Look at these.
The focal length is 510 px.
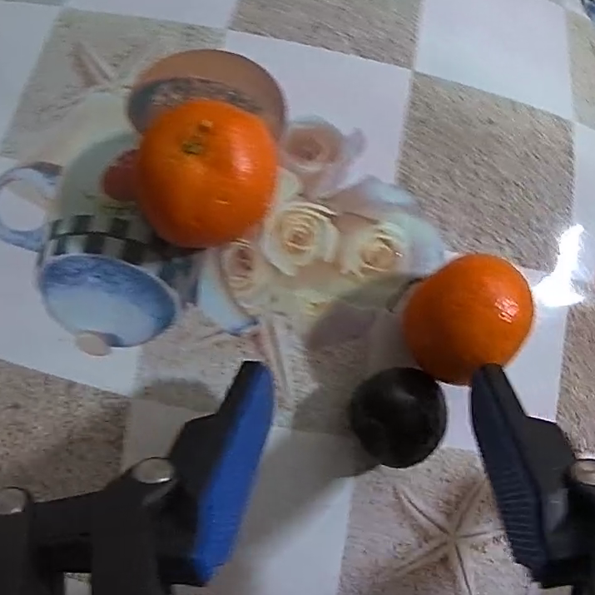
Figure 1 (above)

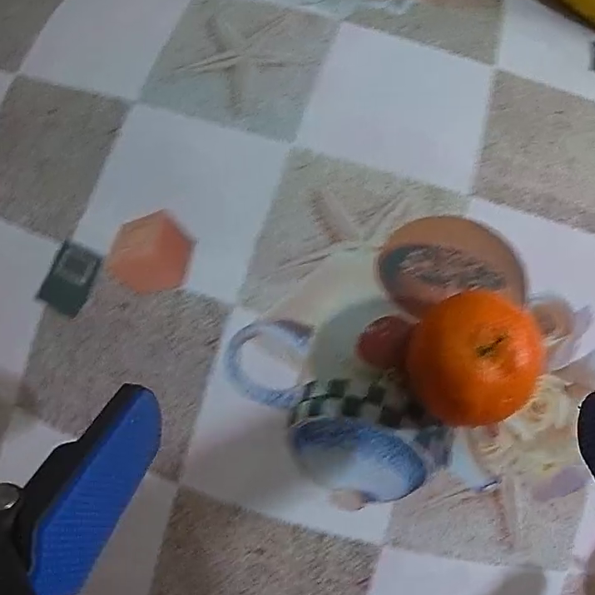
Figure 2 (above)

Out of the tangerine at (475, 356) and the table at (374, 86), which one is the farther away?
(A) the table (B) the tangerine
A
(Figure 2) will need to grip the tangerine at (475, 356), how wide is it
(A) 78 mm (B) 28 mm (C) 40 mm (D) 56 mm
C
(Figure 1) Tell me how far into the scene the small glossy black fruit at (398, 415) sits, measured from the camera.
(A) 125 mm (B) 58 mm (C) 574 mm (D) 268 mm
A
